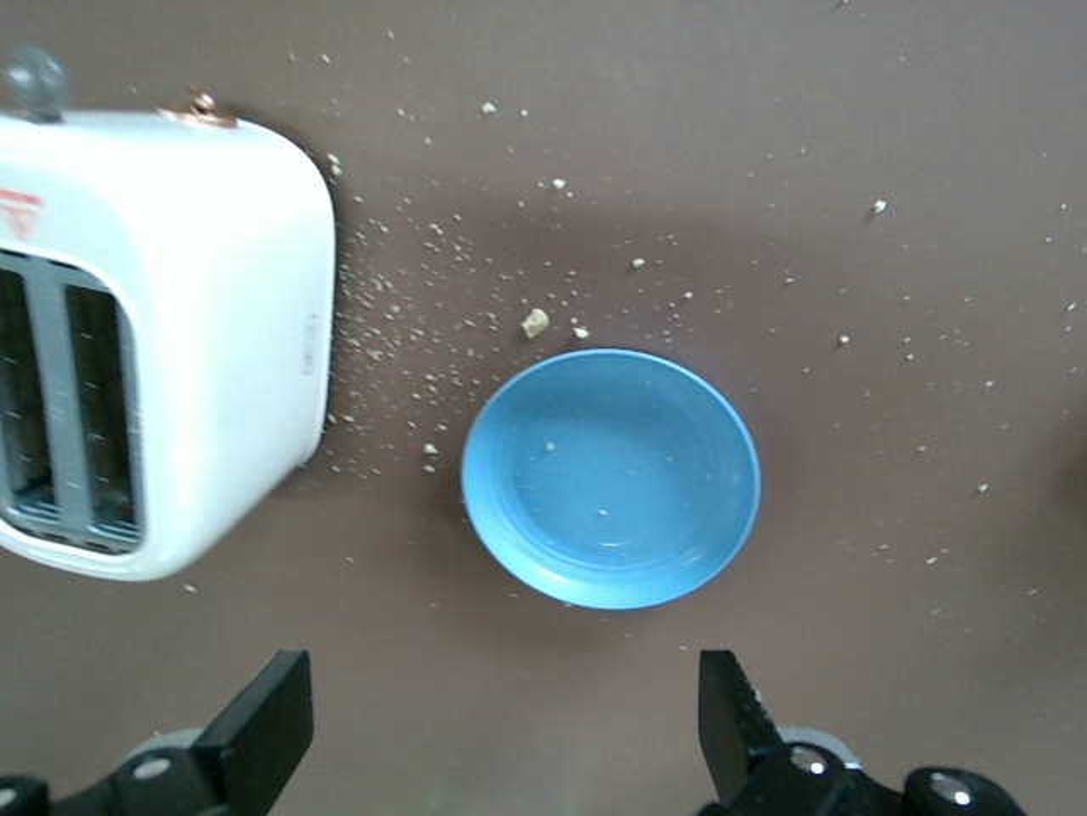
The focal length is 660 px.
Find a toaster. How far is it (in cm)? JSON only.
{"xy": [167, 237], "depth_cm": 26.9}
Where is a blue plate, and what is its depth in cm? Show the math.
Position in the image: (608, 471)
Edge pixels: (462, 478), (758, 478)
Size in pixels = 758 - 462 = 296 px
True size ≈ 19.5 cm
Distance = focal length · true size / size in pixels = 660 · 19.5 / 296 = 43.5 cm
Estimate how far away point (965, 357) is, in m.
0.402
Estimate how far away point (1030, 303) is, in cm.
38.5
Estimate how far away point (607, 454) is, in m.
0.450
